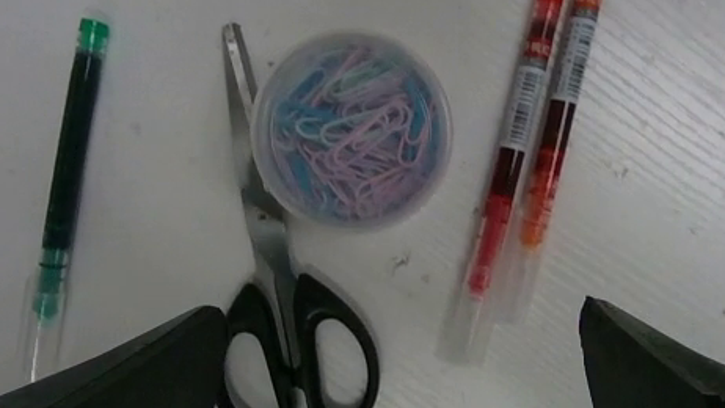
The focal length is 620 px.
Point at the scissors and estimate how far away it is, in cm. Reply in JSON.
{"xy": [283, 298], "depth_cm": 23.3}
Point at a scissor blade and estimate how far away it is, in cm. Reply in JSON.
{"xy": [240, 83], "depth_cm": 22.7}
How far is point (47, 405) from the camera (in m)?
0.087
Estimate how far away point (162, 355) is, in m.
0.115
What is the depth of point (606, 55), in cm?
22.6
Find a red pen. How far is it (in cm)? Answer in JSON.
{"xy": [531, 74], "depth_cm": 21.9}
